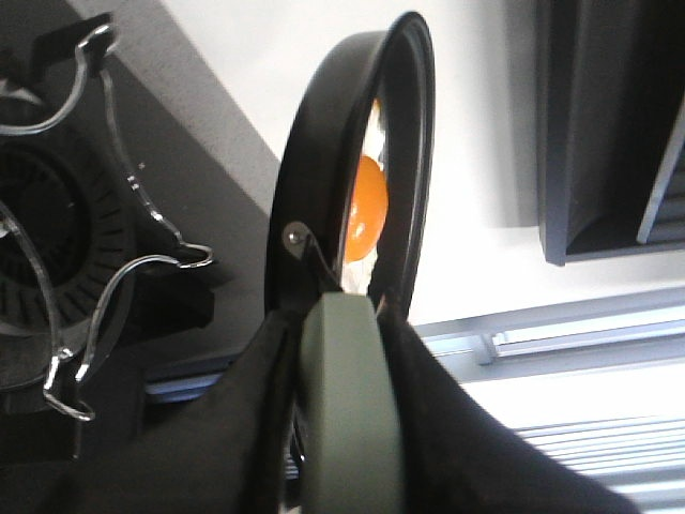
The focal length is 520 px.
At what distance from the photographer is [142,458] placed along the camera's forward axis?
6.2 centimetres

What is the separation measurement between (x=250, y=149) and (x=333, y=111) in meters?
0.448

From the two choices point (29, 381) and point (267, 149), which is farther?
point (267, 149)

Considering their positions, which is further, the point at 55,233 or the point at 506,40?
the point at 506,40

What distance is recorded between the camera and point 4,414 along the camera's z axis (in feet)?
0.793

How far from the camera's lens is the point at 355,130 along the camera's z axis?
159 millimetres

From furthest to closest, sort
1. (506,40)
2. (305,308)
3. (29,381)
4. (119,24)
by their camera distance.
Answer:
(506,40), (119,24), (29,381), (305,308)

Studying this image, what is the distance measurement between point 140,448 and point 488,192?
718mm

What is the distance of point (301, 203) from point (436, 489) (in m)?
0.104

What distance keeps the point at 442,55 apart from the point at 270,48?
6.62 inches

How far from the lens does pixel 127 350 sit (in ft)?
1.122

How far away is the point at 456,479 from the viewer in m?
0.063

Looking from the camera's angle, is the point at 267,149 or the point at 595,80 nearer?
the point at 595,80

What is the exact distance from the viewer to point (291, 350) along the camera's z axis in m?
0.106

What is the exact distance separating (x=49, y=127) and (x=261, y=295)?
1.029 ft

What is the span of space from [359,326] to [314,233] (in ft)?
0.185

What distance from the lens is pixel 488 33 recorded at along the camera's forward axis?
49.6 centimetres

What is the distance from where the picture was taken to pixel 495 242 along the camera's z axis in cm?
87.2

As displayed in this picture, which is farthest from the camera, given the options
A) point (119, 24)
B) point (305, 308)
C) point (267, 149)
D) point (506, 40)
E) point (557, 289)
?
point (557, 289)

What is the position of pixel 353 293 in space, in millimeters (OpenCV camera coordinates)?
(2, 13, 112)

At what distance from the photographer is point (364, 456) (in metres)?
0.076

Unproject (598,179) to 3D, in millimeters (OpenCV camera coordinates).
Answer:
(328, -69, 680)

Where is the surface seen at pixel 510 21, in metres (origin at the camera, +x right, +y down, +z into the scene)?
(0.153, -0.194, 0.486)
